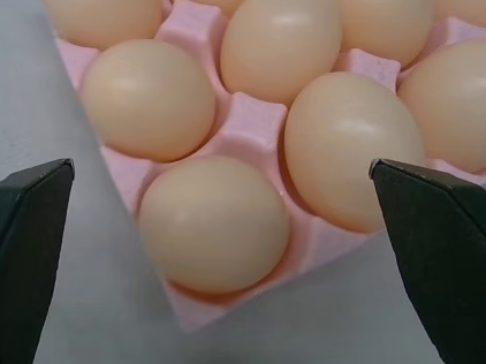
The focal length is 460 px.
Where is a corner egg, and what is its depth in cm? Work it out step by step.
Pixel: (211, 224)
Edges: (177, 165), (253, 286)
Apparent span = √((253 − 177)² + (286 − 165)²) = 143 px
True span ≈ 4.1 cm
Depth = focal length × true span / apparent span = 460 × 4.1 / 143 = 13.2 cm
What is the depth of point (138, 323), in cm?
13.8
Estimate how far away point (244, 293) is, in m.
0.131
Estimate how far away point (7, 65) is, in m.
0.189
